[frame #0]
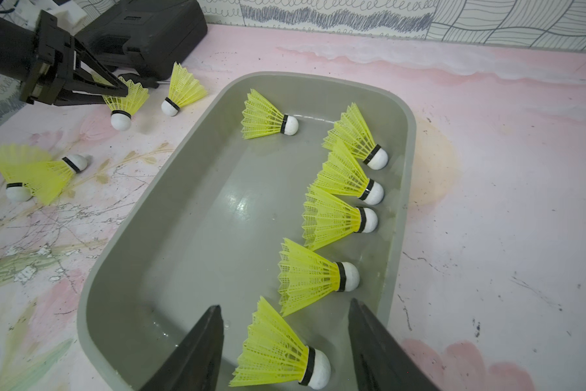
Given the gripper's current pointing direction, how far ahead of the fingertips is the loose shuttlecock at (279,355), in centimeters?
3.7
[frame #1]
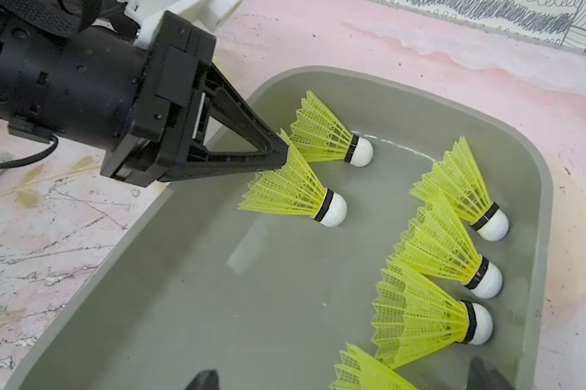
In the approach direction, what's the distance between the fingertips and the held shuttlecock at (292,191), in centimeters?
20.8
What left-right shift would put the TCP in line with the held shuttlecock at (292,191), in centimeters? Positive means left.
+4.1
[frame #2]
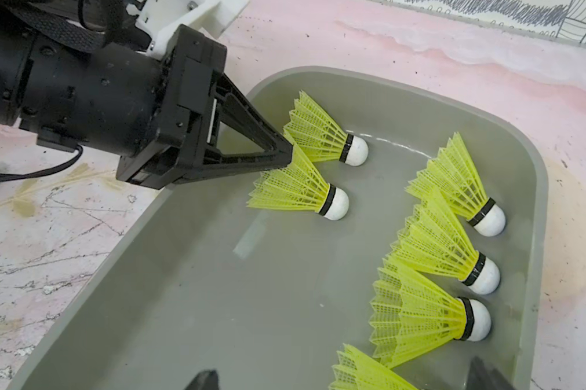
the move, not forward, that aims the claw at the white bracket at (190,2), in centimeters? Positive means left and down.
+10.2, -6.4
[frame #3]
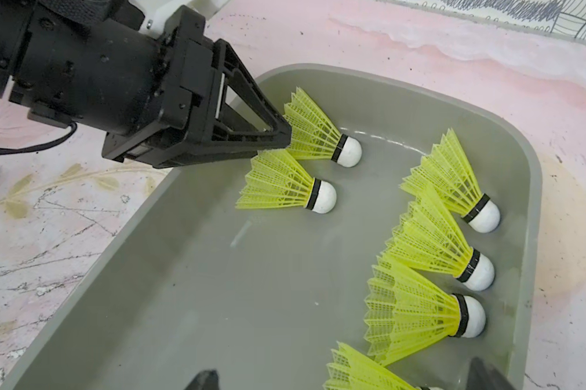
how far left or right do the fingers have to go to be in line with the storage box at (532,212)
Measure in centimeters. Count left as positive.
-12.8
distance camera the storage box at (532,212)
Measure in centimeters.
26.5
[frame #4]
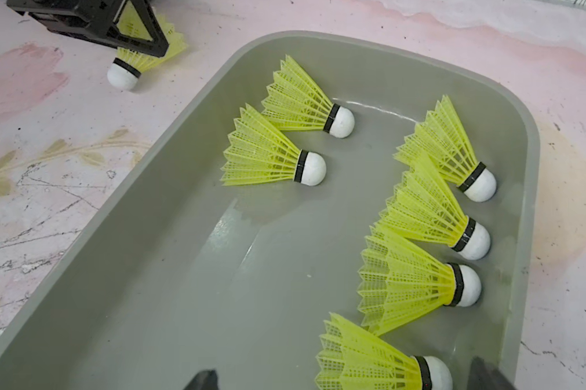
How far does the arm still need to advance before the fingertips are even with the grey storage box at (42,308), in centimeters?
10.0
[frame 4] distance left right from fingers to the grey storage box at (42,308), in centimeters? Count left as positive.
+17.2
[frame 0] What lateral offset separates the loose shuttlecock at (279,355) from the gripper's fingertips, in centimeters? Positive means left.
+0.5
